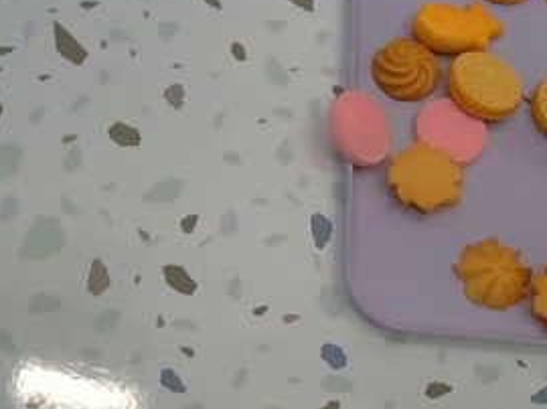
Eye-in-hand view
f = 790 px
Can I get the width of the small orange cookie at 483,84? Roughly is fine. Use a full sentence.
The estimated width of the small orange cookie at 483,84 is 5 centimeters.

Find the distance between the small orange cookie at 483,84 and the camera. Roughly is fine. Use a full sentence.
The distance between the lens and the small orange cookie at 483,84 is 47 centimeters.

